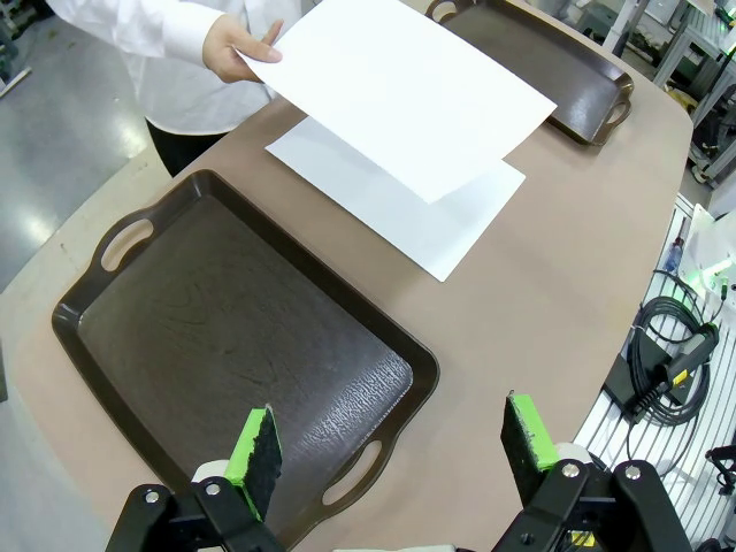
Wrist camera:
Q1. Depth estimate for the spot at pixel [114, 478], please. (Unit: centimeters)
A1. 36.9 cm

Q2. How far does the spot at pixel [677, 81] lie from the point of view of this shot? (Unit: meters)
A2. 1.707 m

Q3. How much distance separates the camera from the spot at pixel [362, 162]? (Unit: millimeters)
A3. 538 mm

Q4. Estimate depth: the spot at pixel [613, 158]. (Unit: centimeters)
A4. 58.0 cm

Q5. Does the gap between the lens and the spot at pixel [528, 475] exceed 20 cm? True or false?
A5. false

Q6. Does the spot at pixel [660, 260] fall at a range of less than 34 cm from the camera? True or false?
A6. false

